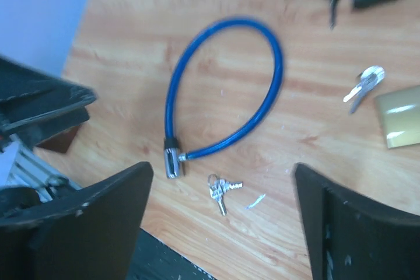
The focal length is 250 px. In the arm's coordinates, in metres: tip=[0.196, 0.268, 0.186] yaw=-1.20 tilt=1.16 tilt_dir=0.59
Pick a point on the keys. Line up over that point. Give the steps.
Keys: at (220, 190)
Spot straight below the gripper: (293, 182)
Offset right in the picture ≈ -0.097 m
Offset up in the picture ≈ -0.006 m
Picture right, in the arm's axes = (cos(yaw), sin(yaw)) = (cos(-1.20), sin(-1.20)) = (0.362, -0.932)
Picture up, in the arm's axes = (-sin(yaw), cos(yaw)) = (0.932, 0.362)
Move = offset right · picture right + offset up · picture up = -0.097 · (0.362, -0.932) + (-0.006) · (0.932, 0.362) = (-0.041, 0.088) m
New position = tip + move = (0.196, 0.268) + (-0.041, 0.088) = (0.155, 0.356) m
Distance to move = √((-0.041)² + 0.088²) = 0.097 m
Lined up before moving (within 0.02 m)? 0.097 ≥ 0.02, so no
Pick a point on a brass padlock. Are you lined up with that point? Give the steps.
Brass padlock: at (408, 116)
Spot straight below the gripper: (293, 182)
Offset right in the picture ≈ 0.119 m
Offset up in the picture ≈ 0.057 m
Picture right, in the arm's axes = (cos(yaw), sin(yaw)) = (cos(-1.20), sin(-1.20)) = (0.362, -0.932)
Picture up, in the arm's axes = (-sin(yaw), cos(yaw)) = (0.932, 0.362)
Move = offset right · picture right + offset up · picture up = 0.119 · (0.362, -0.932) + 0.057 · (0.932, 0.362) = (0.096, -0.090) m
New position = tip + move = (0.196, 0.268) + (0.096, -0.090) = (0.292, 0.178) m
Distance to move = √(0.096² + (-0.090)²) = 0.132 m
Lined up (within 0.02 m)? 0.132 ≥ 0.02, so no
